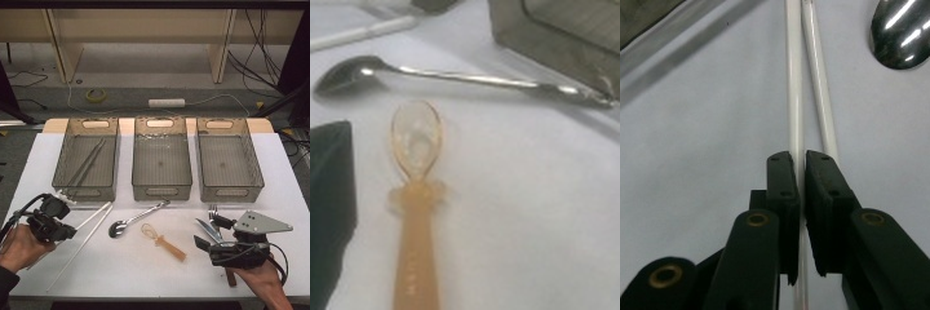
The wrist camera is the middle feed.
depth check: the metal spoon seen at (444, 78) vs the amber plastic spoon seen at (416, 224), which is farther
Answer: The metal spoon
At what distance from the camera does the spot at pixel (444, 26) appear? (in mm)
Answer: 346 mm
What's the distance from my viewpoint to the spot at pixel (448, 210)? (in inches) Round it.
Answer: 9 in
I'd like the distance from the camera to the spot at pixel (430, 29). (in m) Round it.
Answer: 0.35 m
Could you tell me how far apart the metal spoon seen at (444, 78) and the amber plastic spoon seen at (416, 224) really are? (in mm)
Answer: 107 mm
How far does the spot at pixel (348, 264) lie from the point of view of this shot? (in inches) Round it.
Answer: 9 in
